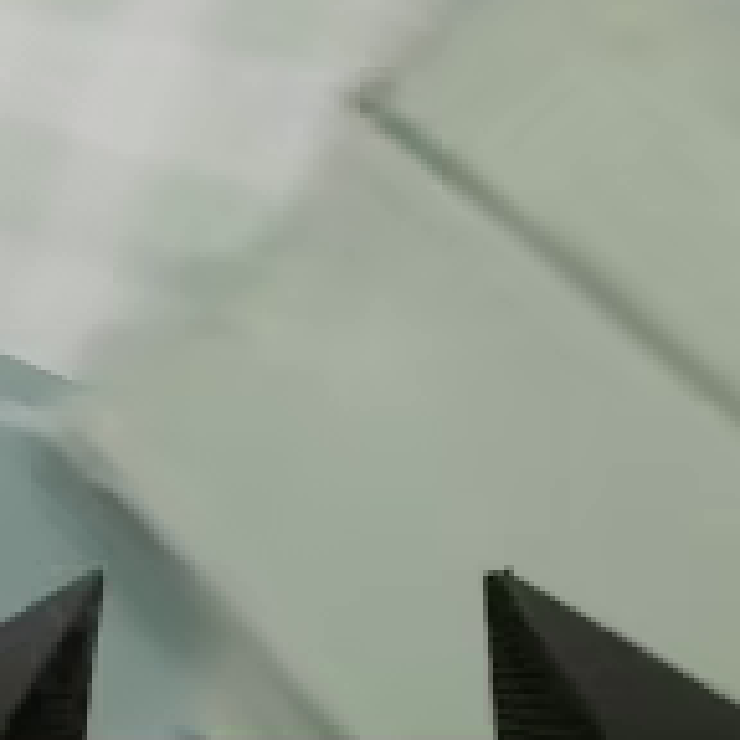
Question: the camera and the surface at (387, 619) more than 80 cm apart? Return a boolean.
Answer: false

Question: is the surface at (516, 69) closer than 10 cm to the camera
Return a boolean.
Answer: false

Question: What is the depth separation between the surface at (634, 439) and the surface at (7, 213), the farther of the two? Answer in cm.
Answer: 9.7 cm

Question: What distance separates the surface at (686, 614) from the camera? Answer in cm.
Answer: 30.1 cm

Question: Estimate the camera's range to the surface at (321, 537). Answer in cm.
Answer: 34.5 cm

Question: How far is the surface at (686, 614) from the surface at (321, 537)? Answer in cm.
Answer: 10.4 cm

Question: How far is the surface at (634, 439) from the surface at (516, 69)? Answer in cm.
Answer: 10.5 cm

